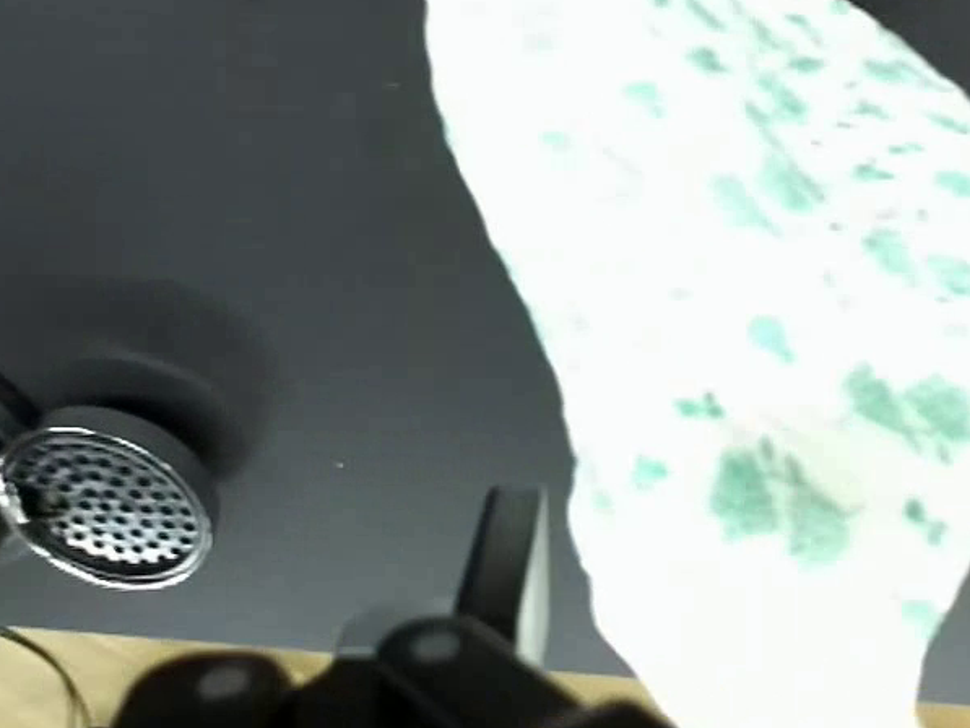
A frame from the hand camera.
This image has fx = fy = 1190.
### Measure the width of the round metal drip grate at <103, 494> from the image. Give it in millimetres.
89 mm wide.

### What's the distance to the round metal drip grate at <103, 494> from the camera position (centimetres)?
Close to 50.0 cm.

